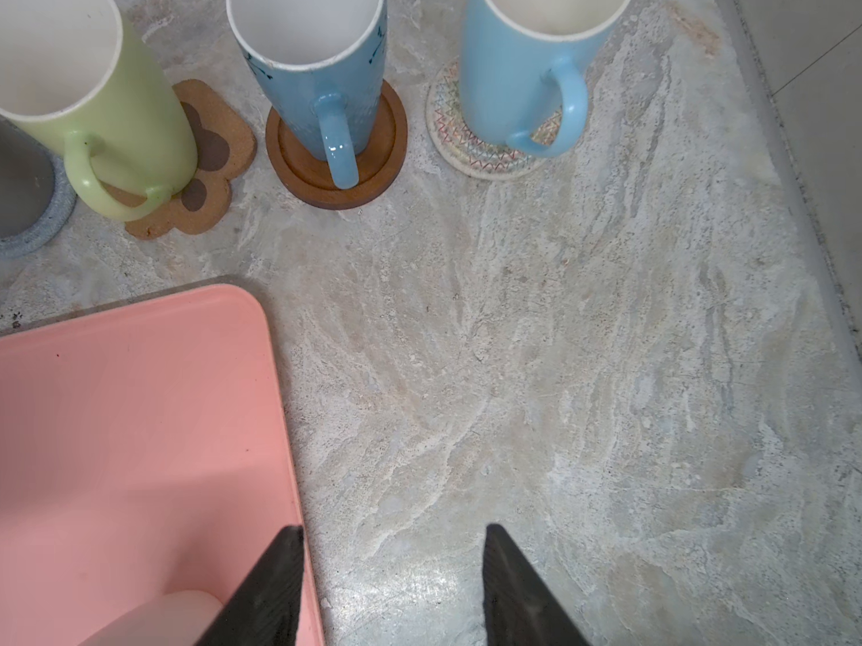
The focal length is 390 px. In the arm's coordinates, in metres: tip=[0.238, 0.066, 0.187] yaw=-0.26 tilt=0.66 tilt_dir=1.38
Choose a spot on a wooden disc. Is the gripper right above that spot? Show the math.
Wooden disc: at (377, 153)
Going straight down, the gripper lands at: (395, 458)
Gap right in the picture ≈ -0.011 m
Gap up in the picture ≈ 0.210 m
Picture right, in the arm's axes = (cos(yaw), sin(yaw)) = (cos(-0.26), sin(-0.26)) = (0.966, -0.257)
Picture up, in the arm's axes = (-sin(yaw), cos(yaw)) = (0.257, 0.966)
Move = gap right × picture right + gap up × picture up = -0.011 × (0.966, -0.257) + 0.210 × (0.257, 0.966) = (0.043, 0.206) m
Target = tip + move = (0.238, 0.066) + (0.043, 0.206) = (0.281, 0.272) m
Distance to move = √(0.043² + 0.206²) = 0.210 m
Lined up (within 0.02 m)? 0.210 ≥ 0.02, so no
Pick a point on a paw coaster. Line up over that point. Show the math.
Paw coaster: at (210, 153)
Going straight down, the gripper lands at: (395, 458)
Gap right in the picture ≈ -0.141 m
Gap up in the picture ≈ 0.216 m
Picture right, in the arm's axes = (cos(yaw), sin(yaw)) = (cos(-0.26), sin(-0.26)) = (0.966, -0.257)
Picture up, in the arm's axes = (-sin(yaw), cos(yaw)) = (0.257, 0.966)
Move = gap right × picture right + gap up × picture up = -0.141 × (0.966, -0.257) + 0.216 × (0.257, 0.966) = (-0.081, 0.245) m
Target = tip + move = (0.238, 0.066) + (-0.081, 0.245) = (0.157, 0.311) m
Distance to move = √((-0.081)² + 0.245²) = 0.258 m
Lined up before moving (within 0.02 m)? 0.258 ≥ 0.02, so no
